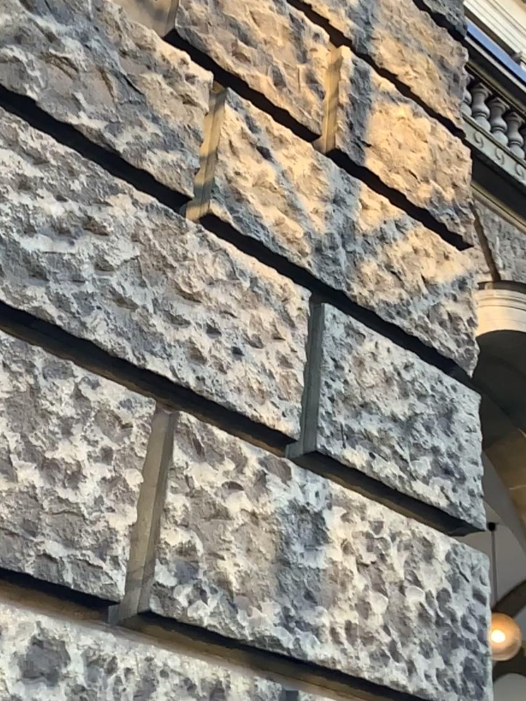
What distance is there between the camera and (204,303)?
2493 mm

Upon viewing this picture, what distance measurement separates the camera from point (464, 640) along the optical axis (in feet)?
9.18

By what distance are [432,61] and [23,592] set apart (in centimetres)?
260

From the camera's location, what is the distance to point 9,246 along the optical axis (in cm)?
212

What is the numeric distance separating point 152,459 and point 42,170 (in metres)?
0.69

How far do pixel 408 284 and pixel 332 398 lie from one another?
0.60 meters

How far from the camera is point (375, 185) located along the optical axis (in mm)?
3197

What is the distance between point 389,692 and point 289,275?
1082mm

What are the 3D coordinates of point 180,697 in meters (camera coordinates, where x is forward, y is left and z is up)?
(2.09, 0.16, -0.69)

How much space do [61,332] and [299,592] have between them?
33.1 inches

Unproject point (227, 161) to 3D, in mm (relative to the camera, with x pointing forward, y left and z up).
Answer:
(2739, 97, 520)

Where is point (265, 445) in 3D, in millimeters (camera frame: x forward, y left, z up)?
(2493, -7, -230)

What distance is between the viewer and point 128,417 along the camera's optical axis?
7.28ft

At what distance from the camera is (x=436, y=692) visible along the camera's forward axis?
2.69 metres

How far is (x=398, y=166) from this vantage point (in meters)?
3.33

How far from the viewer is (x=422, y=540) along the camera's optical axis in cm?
281

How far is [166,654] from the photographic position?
6.86ft
